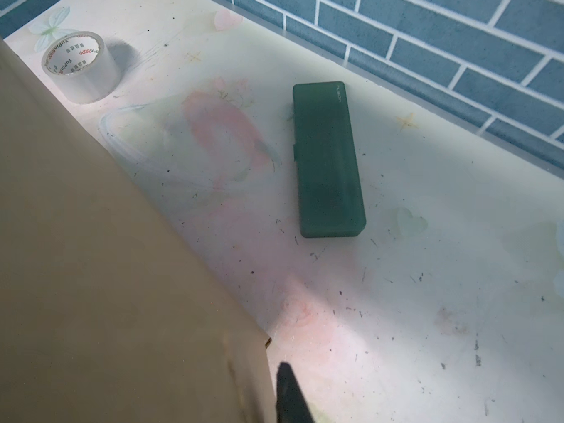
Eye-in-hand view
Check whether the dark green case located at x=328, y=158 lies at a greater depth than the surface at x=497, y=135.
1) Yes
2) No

2

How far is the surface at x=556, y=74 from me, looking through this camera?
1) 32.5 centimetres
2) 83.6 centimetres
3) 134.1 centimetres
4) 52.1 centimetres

1

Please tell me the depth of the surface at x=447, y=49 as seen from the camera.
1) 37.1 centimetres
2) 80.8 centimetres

1

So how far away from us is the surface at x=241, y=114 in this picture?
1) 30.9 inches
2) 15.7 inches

2

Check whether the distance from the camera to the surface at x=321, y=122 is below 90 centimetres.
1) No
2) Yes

2

